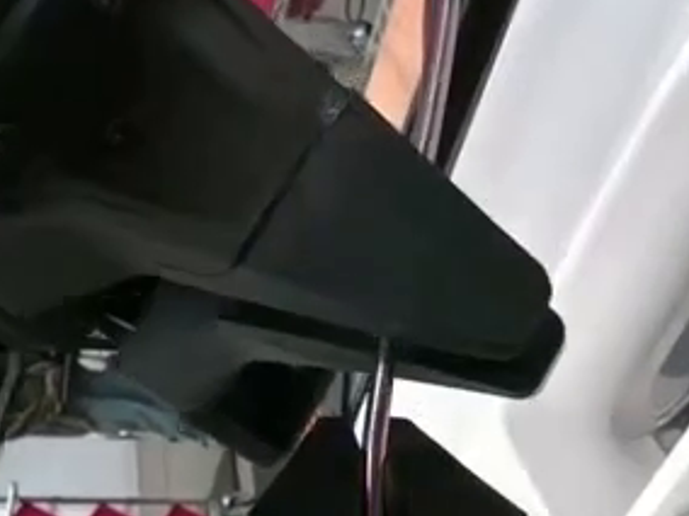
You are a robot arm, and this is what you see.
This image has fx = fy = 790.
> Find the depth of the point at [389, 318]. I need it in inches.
around 4.1 inches
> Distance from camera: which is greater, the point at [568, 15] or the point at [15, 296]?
the point at [568, 15]
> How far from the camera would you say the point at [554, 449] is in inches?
around 8.4 inches
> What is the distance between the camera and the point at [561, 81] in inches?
around 8.9 inches
